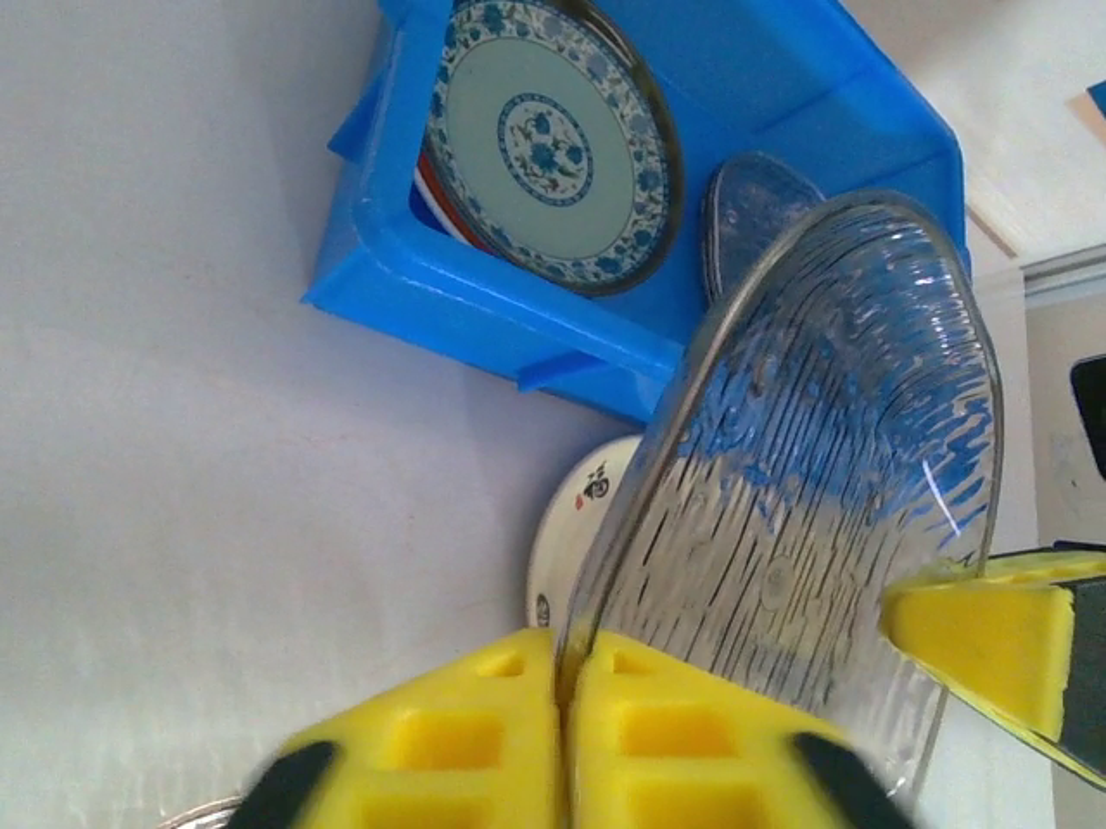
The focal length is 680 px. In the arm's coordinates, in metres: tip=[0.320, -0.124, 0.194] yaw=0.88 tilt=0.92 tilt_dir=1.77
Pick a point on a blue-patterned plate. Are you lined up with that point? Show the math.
Blue-patterned plate: pixel (553, 147)
Spot straight below the gripper: (235, 609)
Gap right in the picture ≈ 0.111 m
Gap up in the picture ≈ 0.201 m
Picture right, in the arm's axes = (cos(yaw), sin(yaw)) = (cos(0.88), sin(0.88)) = (0.637, 0.771)
Picture up, in the arm's axes = (-sin(yaw), cos(yaw)) = (-0.771, 0.637)
Move = gap right × picture right + gap up × picture up = 0.111 × (0.637, 0.771) + 0.201 × (-0.771, 0.637) = (-0.084, 0.214) m
Target = tip + move = (0.320, -0.124) + (-0.084, 0.214) = (0.236, 0.090) m
Distance to move = √((-0.084)² + 0.214²) = 0.230 m
Lined up (within 0.02 m)? 0.230 ≥ 0.02, so no
